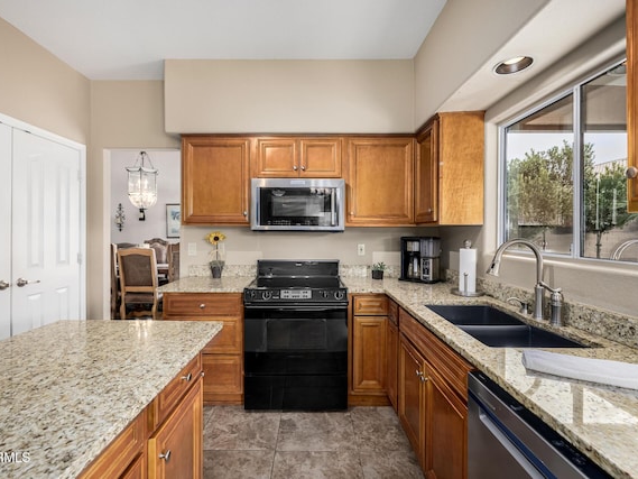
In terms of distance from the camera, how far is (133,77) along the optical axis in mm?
2983

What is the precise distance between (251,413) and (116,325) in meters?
1.40

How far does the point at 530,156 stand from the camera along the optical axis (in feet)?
6.46

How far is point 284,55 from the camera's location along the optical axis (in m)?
2.67

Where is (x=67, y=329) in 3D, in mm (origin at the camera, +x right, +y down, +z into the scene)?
(-1074, 383, 1320)

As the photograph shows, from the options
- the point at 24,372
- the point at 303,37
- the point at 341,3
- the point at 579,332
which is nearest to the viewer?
the point at 24,372

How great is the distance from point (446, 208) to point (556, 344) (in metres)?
1.11

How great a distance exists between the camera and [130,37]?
2399 mm

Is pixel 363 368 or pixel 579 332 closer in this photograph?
pixel 579 332

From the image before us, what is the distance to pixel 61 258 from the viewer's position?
2.69m

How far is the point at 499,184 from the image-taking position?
2.23m

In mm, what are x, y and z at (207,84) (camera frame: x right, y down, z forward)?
(-960, -1333, 2704)

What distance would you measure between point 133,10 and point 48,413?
2482 mm

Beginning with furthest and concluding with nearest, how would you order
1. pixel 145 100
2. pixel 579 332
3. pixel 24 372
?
pixel 145 100, pixel 579 332, pixel 24 372

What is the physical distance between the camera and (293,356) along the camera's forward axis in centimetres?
234

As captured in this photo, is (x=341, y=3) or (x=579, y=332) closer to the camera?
(x=579, y=332)

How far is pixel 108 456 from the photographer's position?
2.33ft

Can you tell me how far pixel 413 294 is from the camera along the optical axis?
7.27 feet

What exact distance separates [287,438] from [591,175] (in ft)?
7.39

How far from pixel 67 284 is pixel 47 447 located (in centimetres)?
278

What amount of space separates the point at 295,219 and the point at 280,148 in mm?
636

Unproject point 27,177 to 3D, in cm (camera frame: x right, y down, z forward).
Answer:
(-224, -47, 237)

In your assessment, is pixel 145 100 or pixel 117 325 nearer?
pixel 117 325
